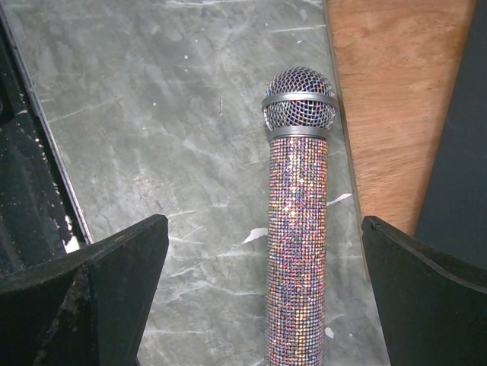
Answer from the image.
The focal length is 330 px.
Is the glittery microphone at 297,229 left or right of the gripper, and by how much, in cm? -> My estimate is 1.9 centimeters to the right.
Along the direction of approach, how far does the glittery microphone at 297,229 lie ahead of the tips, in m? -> It's 0.028 meters.
